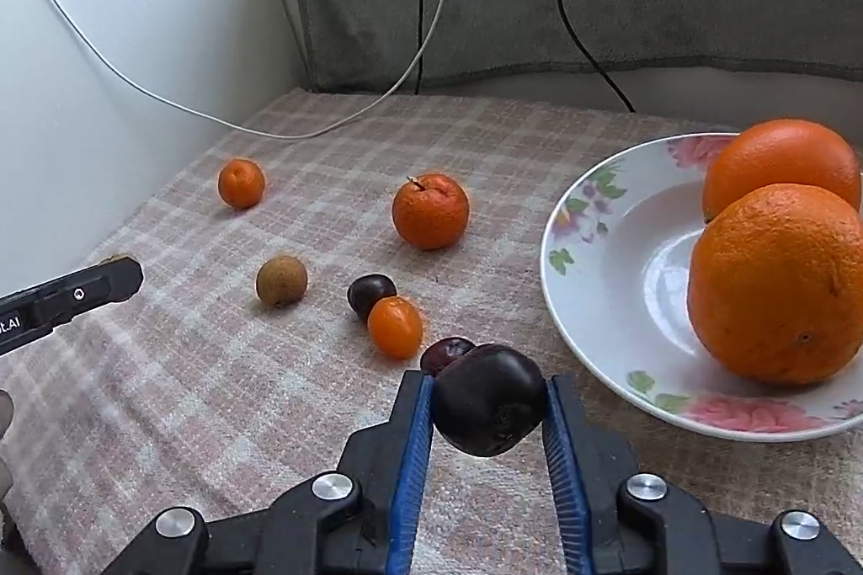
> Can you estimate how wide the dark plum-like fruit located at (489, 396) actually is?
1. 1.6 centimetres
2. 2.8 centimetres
2.
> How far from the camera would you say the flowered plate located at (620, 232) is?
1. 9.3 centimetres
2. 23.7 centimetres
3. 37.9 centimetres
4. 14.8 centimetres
2.
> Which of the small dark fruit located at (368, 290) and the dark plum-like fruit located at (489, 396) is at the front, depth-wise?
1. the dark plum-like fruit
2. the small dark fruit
1.
